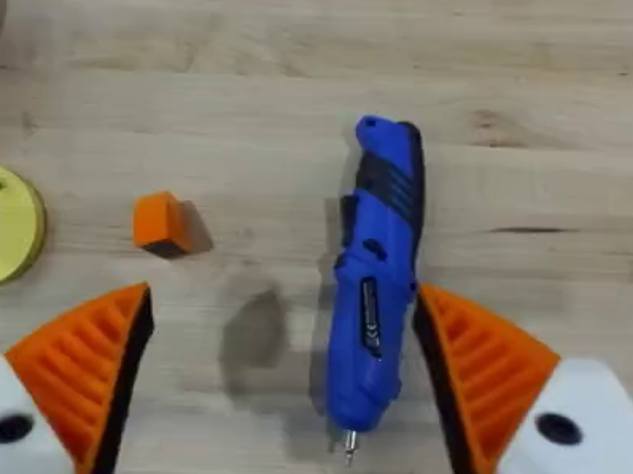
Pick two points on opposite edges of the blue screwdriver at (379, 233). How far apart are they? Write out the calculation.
True size ≈ 20.4 cm
Opposite edges: (364, 431), (389, 122)
Size in pixels = √((389 - 364)² + (431 - 122)²) = 310 px
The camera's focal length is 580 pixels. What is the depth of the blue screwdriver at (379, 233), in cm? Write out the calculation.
Distance = focal length · true size / size in pixels = 580 · 20.4 / 310 = 38.2 cm
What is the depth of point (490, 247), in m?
0.418
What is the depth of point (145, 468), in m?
0.410
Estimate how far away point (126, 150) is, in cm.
42.9
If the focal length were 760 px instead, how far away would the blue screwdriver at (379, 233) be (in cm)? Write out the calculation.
Distance = focal length · true size / size in pixels = 760 · 20.4 / 310 = 50.0 cm
